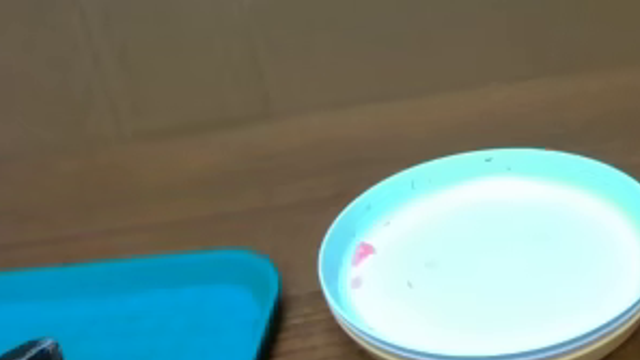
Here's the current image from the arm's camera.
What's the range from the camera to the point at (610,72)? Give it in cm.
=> About 57.7 cm.
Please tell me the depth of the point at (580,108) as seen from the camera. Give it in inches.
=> About 20.9 in.
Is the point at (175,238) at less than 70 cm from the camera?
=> Yes.
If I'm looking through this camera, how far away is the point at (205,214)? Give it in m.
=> About 0.531 m.
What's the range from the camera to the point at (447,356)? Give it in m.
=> About 0.310 m.
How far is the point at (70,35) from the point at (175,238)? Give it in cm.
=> About 25.7 cm.
